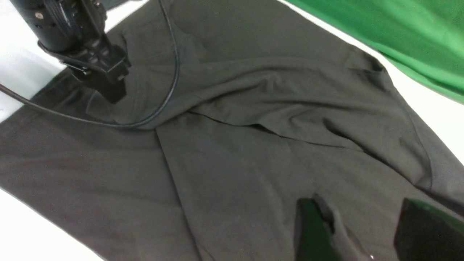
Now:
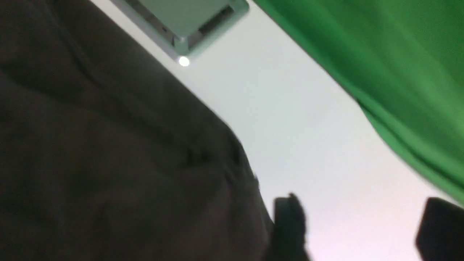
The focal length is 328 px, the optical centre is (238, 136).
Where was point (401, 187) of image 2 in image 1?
[429, 112]
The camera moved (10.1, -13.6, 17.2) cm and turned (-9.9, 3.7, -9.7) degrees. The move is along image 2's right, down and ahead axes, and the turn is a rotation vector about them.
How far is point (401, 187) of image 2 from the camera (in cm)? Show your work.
In image 1: (429, 112)
Lens distortion: small
Corrected for the turn = (429, 112) rotated by (9.9, -3.7, 9.7) degrees = (411, 87)
Shift in y = 87 - 187 = -100 px
Pixels from centre = 87 - 136 = -49 px
Depth = (focal length * move down - pixels from centre * move ahead) / shift = (328 * (-13.6) - (-49) * 17.2) / (-100) = (-4460.8 - (-842.8)) / (-100) = -3618 / (-100) = 36.2 cm
